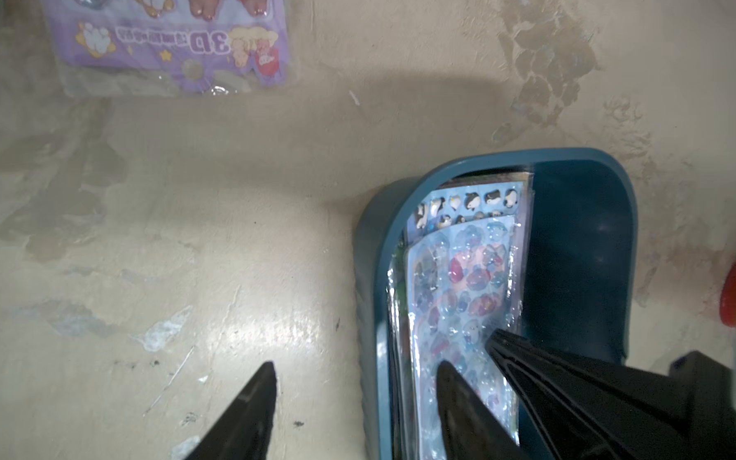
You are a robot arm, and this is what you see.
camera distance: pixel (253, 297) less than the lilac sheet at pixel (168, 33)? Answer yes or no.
No.
